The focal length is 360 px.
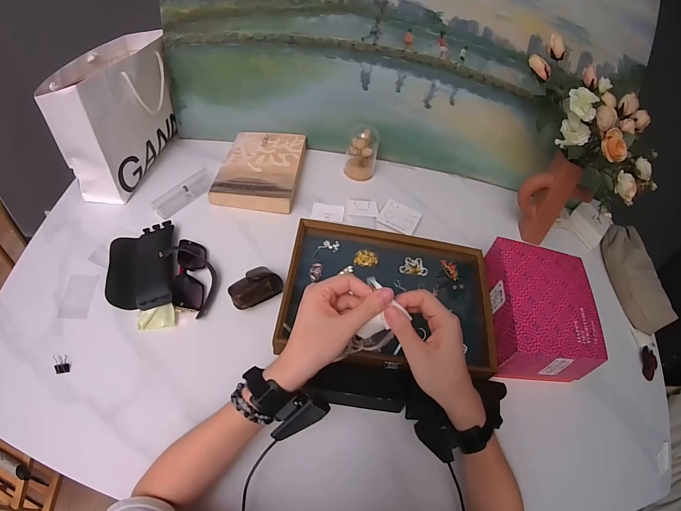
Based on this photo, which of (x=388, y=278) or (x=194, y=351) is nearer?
(x=194, y=351)

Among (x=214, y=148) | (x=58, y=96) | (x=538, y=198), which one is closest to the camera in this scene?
(x=58, y=96)

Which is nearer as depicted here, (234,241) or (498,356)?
(498,356)

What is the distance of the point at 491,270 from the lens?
1.997ft

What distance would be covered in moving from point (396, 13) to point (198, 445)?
0.82 meters

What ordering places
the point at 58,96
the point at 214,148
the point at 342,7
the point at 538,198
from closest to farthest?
the point at 58,96
the point at 342,7
the point at 538,198
the point at 214,148

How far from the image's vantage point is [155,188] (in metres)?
0.71

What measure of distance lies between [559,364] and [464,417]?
0.963ft

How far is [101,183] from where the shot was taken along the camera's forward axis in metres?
0.64

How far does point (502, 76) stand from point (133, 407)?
0.97m

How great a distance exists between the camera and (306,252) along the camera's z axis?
626 mm

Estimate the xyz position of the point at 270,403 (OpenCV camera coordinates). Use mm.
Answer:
(-68, 154, 340)

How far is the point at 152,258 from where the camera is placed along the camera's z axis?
57.0cm

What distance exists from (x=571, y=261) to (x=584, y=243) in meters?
0.31

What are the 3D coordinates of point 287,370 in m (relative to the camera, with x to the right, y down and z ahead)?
(-0.052, 0.117, 0.346)

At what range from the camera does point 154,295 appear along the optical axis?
0.54 m

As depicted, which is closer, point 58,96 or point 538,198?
point 58,96

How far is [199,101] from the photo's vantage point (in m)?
0.79

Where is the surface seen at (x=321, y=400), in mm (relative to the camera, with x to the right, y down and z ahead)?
(-17, 159, 368)

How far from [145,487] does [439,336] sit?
37.4 cm

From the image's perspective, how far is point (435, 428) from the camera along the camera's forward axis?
370mm

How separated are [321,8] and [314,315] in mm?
635

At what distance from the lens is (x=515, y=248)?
1.941 feet
